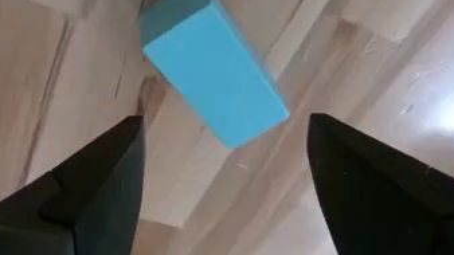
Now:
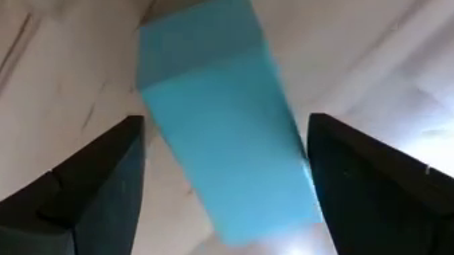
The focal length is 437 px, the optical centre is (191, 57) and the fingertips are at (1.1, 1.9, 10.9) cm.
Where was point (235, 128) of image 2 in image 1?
[210, 63]
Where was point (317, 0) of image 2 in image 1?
out of view
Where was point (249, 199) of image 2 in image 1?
[235, 112]
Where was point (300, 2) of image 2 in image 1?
out of view
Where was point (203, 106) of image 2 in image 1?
[185, 52]
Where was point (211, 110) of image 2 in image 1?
[191, 54]
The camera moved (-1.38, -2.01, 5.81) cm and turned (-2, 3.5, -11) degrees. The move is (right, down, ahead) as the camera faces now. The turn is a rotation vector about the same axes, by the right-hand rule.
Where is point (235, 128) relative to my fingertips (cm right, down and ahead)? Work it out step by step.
Same point in image 1: (210, 63)
Lens distortion: small
Without the rotation = (210, 63) rotated by (2, -3.5, 11) degrees = (183, 49)
Parallax in y = 49 - 128 = -79 px
Pixels from centre = 49 - 57 = -8 px
Depth = (focal length * move down - pixels from centre * move ahead) / parallax = (437 * (-2.01) - (-8) * 5.81) / (-79) = (-878.37 - (-46.48)) / (-79) = -831.89 / (-79) = 10.5 cm
Right of the camera = (x - centre x) * depth / focal length = (235 - 191) * 10.5 / 437 = 1.1 cm
Down from the camera = (y - centre y) * depth / focal length = (128 - 57) * 10.5 / 437 = 1.7 cm
Offset = (right, down, depth) - fingertips = (1.1, 1.7, 10.5) - (1.1, 1.9, 10.9) = (0.0, -0.2, -0.4) cm
Is that point where the fingertips would close? yes
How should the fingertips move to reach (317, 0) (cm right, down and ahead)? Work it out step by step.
Same point in image 1: out of view, so can't triangulate
Depth ~ 12.1 cm
Right of the camera = (x - centre x) * depth / focal length = (317 - 191) * 12.1 / 437 = 3.5 cm
Down from the camera = (y - centre y) * depth / focal length = (0 - 57) * 12.1 / 437 = -1.6 cm
Offset = (right, down, depth) - fingertips = (3.5, -1.6, 12.1) - (1.1, 1.9, 10.9) = (2.4, -3.5, 1.2) cm
Is that point where the fingertips would close? no
